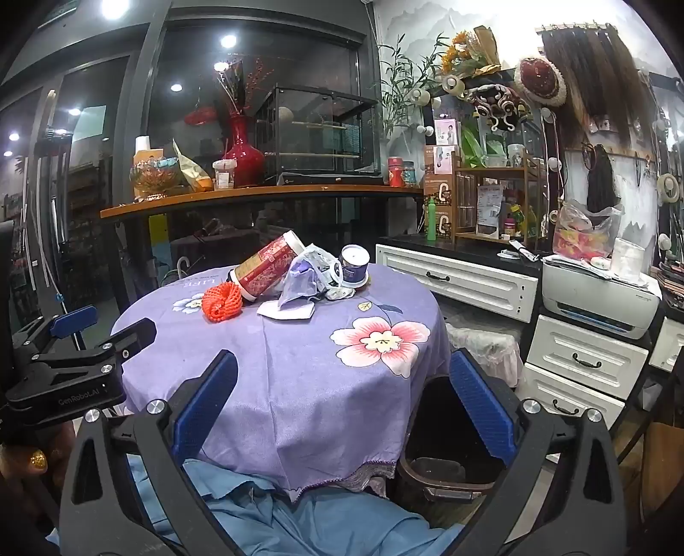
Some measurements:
**The point at <158, 435> further away than the point at <424, 277>?**
No

**The point at <318, 444> further away than the point at <430, 302>?**
No

**The point at <522, 397> further away than the point at <441, 101>?**
No

**How far off is the point at <318, 444> from the point at <430, 302>, in meters?**
0.375

**What's the camera depth reading for the point at <214, 243>, in meters?**
1.800

**Checking: how far is the point at <158, 435> from the point at <424, 277>, in meters?**
1.061

